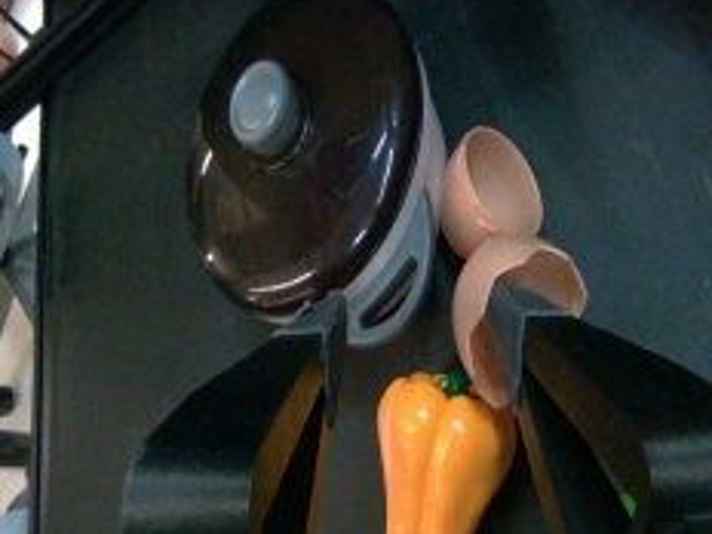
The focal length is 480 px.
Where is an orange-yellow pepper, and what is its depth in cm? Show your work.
Position in the image: (446, 452)
Edges: (385, 480), (501, 480)
Size in pixels = 501 − 385 = 116 px
Physical size ≈ 4.3 cm
Depth = focal length × physical size / size in pixels = 480 × 4.3 / 116 = 17.8 cm
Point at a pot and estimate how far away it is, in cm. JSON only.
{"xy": [317, 158], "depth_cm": 18.4}
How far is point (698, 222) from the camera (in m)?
0.194
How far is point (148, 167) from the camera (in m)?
0.337
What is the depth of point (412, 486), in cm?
17.7
